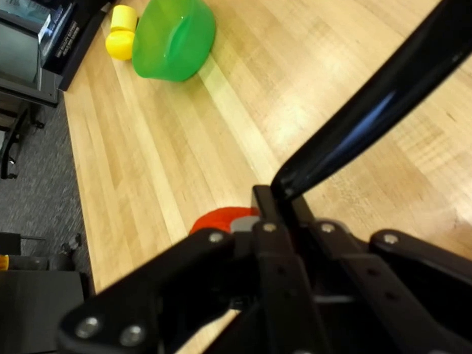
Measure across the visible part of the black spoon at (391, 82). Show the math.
True size ≈ 1.4 cm
Opposite edges: (378, 69), (416, 106)
Apparent size = √((416 - 378)² + (106 - 69)²) = 53 px
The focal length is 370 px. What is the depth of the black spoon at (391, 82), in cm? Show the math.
Depth = focal length · true size / apparent size = 370 · 1.4 / 53 = 9.8 cm
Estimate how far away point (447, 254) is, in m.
0.11
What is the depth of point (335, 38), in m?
0.31
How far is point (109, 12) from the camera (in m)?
0.69
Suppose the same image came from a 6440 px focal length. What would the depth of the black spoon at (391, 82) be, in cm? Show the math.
Depth = focal length · true size / apparent size = 6440 · 1.4 / 53 = 170.1 cm
